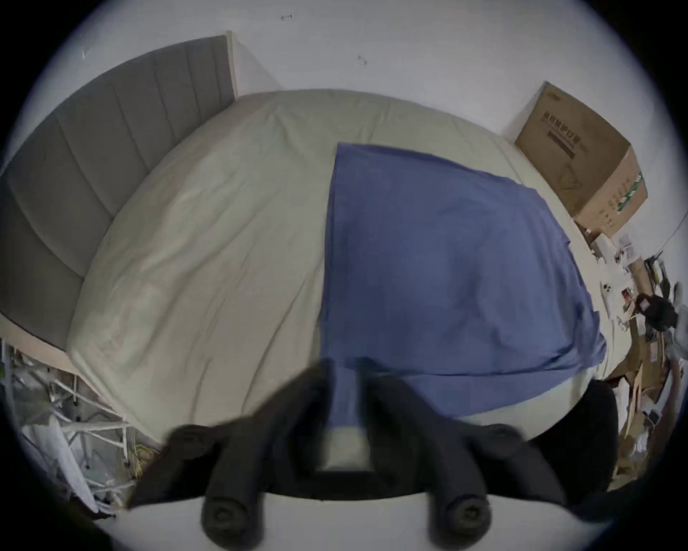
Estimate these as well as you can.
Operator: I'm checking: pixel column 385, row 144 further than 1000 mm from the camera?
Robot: No
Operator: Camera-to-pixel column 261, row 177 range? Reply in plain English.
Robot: Approximately 303 mm.
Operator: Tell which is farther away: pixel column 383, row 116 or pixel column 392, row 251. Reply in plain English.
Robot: The more distant is pixel column 383, row 116.
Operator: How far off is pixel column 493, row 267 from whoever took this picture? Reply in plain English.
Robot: Somewhere near 259 mm.
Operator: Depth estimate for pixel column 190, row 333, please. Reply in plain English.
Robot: Close to 180 mm.
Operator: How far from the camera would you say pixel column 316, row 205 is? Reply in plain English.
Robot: 277 mm, roughly.
